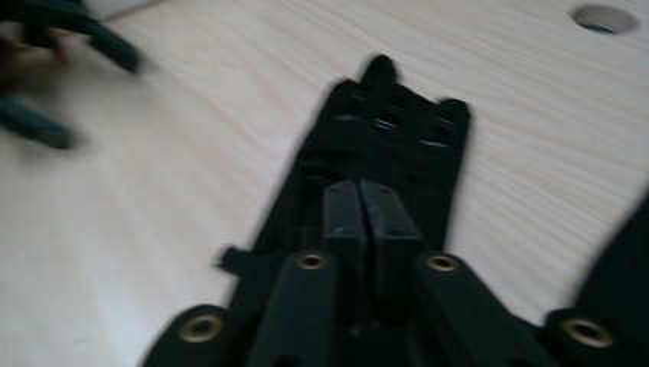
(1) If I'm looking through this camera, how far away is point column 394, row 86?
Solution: 22.6 cm
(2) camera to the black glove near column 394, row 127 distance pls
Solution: 20.2 cm
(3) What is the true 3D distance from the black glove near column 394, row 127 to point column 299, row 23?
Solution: 15.9 cm
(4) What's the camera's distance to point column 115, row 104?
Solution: 24.9 cm
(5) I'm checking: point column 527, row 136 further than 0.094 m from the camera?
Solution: yes
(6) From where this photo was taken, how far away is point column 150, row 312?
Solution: 15.7 cm
